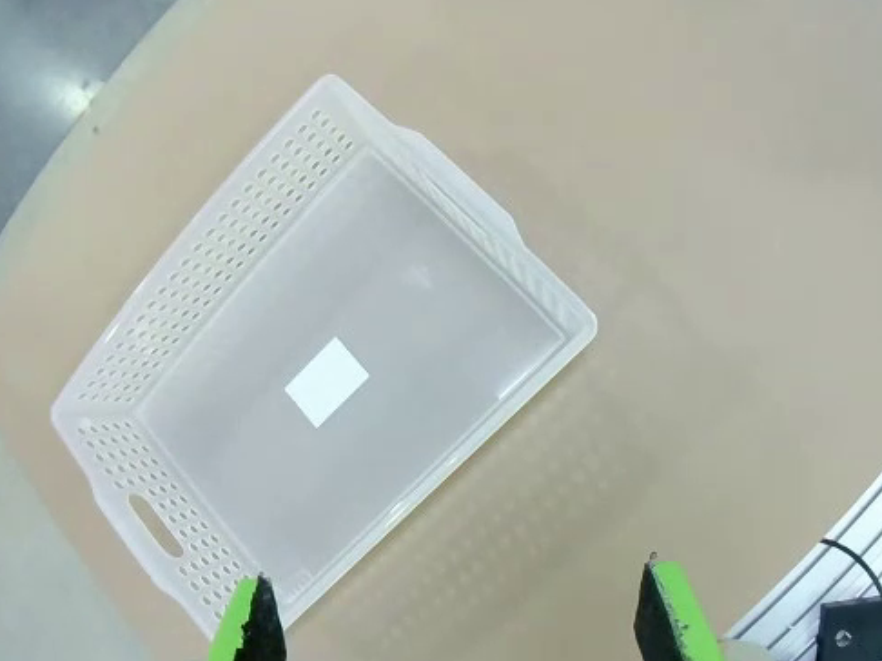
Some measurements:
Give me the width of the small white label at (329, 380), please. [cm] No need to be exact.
approximately 4 cm
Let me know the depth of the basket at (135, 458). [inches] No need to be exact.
approximately 17 in
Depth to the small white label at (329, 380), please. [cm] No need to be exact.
approximately 42 cm
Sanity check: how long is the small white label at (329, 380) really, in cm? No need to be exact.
approximately 5 cm
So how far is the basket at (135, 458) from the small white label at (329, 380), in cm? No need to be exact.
approximately 15 cm
